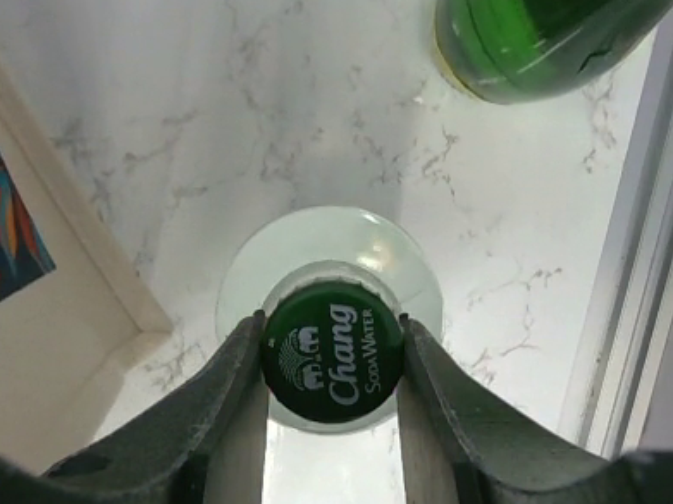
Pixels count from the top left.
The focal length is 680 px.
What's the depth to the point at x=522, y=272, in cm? 33.4
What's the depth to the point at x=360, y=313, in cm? 12.7
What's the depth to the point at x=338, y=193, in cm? 32.1
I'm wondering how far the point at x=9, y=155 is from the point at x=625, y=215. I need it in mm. 295
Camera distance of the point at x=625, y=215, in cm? 34.0
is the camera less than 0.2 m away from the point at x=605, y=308 no
